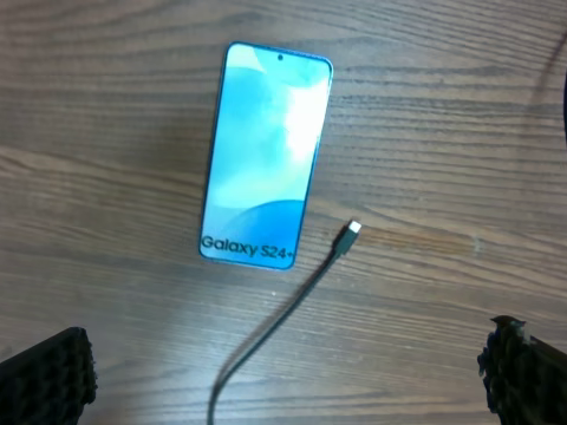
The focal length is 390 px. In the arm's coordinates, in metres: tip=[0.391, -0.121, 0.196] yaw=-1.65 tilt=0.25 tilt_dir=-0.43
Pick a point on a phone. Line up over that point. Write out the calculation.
Phone: at (274, 78)
Going straight down, the gripper lands at: (253, 200)
Offset right in the picture ≈ 0.015 m
Offset up in the picture ≈ 0.086 m
Picture right, in the arm's axes = (cos(yaw), sin(yaw)) = (cos(-1.65), sin(-1.65)) = (-0.079, -0.997)
Picture up, in the arm's axes = (-sin(yaw), cos(yaw)) = (0.997, -0.079)
Move = offset right × picture right + offset up × picture up = 0.015 × (-0.079, -0.997) + 0.086 × (0.997, -0.079) = (0.085, -0.022) m
Target = tip + move = (0.391, -0.121) + (0.085, -0.022) = (0.476, -0.143) m
Length of the move = √(0.085² + (-0.022)²) = 0.088 m
Lined up before the move (within 0.02 m)? 0.088 ≥ 0.02, so no
